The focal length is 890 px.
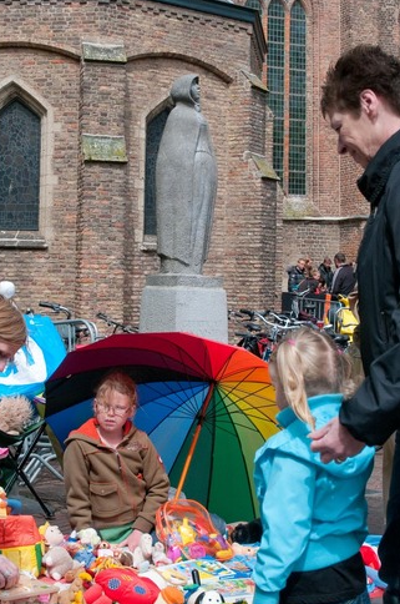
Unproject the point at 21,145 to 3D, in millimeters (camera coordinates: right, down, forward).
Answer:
(-3401, -2984, 16891)

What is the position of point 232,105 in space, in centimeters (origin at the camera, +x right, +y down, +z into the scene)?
(65, -396, 1788)

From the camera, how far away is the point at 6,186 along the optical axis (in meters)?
16.8

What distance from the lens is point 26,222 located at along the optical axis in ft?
55.2

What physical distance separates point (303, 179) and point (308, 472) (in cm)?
2492

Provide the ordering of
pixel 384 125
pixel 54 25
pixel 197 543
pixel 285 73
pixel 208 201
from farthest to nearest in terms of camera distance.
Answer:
1. pixel 285 73
2. pixel 54 25
3. pixel 208 201
4. pixel 197 543
5. pixel 384 125

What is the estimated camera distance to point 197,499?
17.7 ft

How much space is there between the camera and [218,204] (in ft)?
58.6

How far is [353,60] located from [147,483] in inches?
127

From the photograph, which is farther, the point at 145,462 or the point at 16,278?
the point at 16,278

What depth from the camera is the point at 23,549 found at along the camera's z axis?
171 inches

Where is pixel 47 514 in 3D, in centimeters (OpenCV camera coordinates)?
(-104, 145, 608)

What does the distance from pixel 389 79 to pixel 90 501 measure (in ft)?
11.1

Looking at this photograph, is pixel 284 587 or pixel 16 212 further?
pixel 16 212

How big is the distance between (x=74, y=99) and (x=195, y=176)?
9236 millimetres

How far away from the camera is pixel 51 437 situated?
5.60 metres

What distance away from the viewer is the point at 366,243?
97.2 inches

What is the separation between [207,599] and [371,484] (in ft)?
13.0

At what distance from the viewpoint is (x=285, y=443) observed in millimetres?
2653

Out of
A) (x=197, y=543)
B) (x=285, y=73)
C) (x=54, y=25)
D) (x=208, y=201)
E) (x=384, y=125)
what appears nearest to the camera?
(x=384, y=125)

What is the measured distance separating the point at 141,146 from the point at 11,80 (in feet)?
8.85

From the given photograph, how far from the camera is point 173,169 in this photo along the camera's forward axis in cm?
801

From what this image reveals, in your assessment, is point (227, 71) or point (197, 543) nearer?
point (197, 543)
